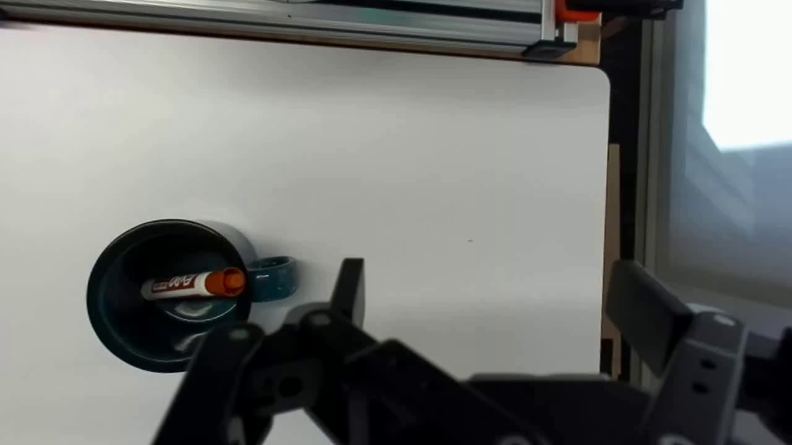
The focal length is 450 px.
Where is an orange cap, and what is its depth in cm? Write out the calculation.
Pixel: (224, 285)
Opposite edges: (205, 282), (245, 282)
Apparent size = 245 − 205 = 40 px
Physical size ≈ 2.8 cm
Distance = focal length × physical size ÷ apparent size = 450 × 2.8 ÷ 40 = 31.5 cm
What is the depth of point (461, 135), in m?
0.437
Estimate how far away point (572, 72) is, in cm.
45.5
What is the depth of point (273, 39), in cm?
40.2
